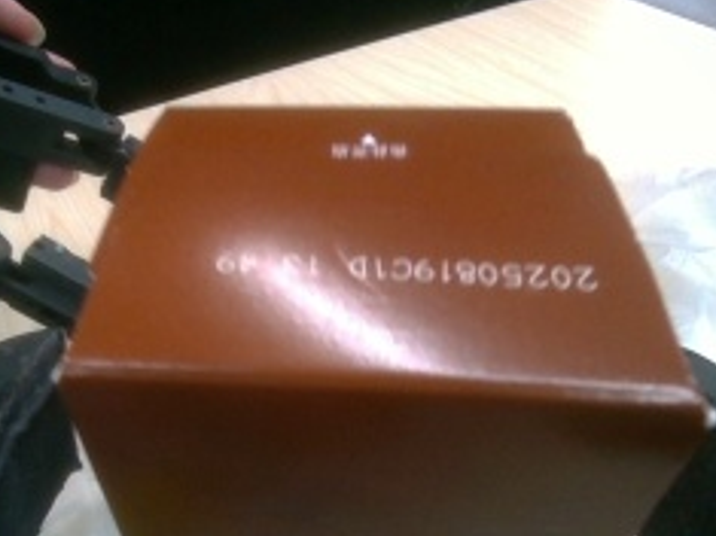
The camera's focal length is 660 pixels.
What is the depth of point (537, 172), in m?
0.073
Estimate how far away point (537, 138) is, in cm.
7.7
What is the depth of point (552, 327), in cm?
5.8
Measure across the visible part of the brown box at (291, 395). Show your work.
Real size ≈ 4.5 cm
Opposite edges: (65, 395), (699, 395)
Apparent size = 699 - 65 = 634 px
